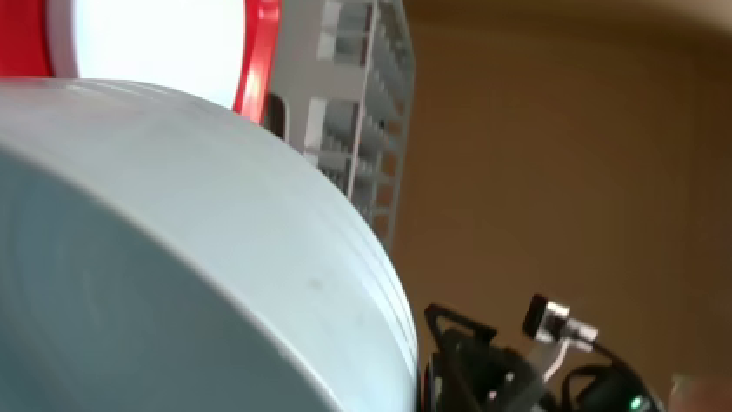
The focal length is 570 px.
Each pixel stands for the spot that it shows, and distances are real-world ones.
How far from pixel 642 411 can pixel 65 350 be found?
1.688ft

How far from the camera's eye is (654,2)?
845mm

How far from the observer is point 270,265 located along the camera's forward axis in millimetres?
65

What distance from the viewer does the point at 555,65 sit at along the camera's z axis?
1036 millimetres

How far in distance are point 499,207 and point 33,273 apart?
979 millimetres

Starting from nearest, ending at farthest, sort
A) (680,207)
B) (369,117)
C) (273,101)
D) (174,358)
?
(174,358), (273,101), (369,117), (680,207)

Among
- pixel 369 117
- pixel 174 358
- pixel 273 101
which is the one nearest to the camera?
pixel 174 358

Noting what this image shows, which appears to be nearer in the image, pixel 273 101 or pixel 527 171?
pixel 273 101

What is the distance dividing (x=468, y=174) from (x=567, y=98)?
23.7cm

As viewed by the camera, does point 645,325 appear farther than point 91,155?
Yes

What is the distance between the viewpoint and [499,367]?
48.3 cm

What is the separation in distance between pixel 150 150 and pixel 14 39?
8.88 inches

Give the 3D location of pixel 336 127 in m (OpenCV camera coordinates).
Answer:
(-0.027, -0.074, 0.538)

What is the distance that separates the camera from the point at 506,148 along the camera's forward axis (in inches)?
41.24

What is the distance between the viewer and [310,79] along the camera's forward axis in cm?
52.7

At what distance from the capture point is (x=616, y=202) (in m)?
1.003

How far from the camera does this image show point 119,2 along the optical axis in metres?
0.304

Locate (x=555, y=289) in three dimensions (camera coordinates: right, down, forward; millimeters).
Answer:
(349, 154, 1017)

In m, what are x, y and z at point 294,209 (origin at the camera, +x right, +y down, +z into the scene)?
(-0.009, 0.000, 0.077)

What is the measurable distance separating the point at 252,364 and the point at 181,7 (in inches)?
11.61

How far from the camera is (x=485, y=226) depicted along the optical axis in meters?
1.053

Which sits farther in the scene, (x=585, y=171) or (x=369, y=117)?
(x=585, y=171)

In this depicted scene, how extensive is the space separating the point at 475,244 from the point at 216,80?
29.08 inches
